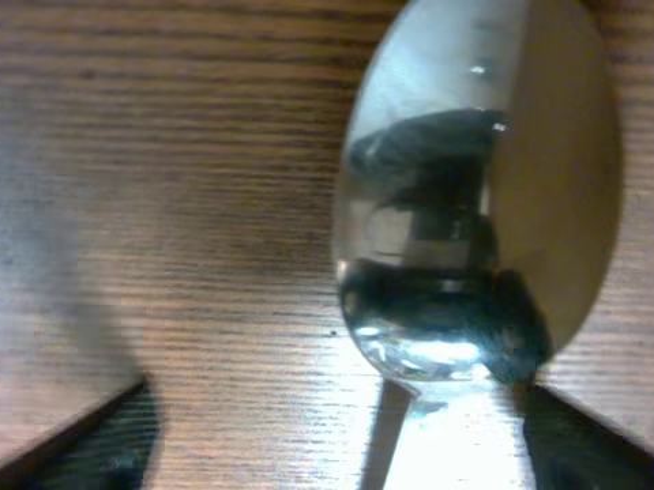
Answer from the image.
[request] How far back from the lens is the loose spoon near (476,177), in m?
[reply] Its depth is about 0.066 m.
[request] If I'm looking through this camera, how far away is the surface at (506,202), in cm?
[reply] It's about 6.7 cm away.
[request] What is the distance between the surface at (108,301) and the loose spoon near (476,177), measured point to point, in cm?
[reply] The distance is about 7.1 cm.
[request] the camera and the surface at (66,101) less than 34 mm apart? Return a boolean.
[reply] False
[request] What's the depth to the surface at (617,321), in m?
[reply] Roughly 0.087 m.
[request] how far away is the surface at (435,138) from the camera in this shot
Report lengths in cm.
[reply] Around 6.4 cm.
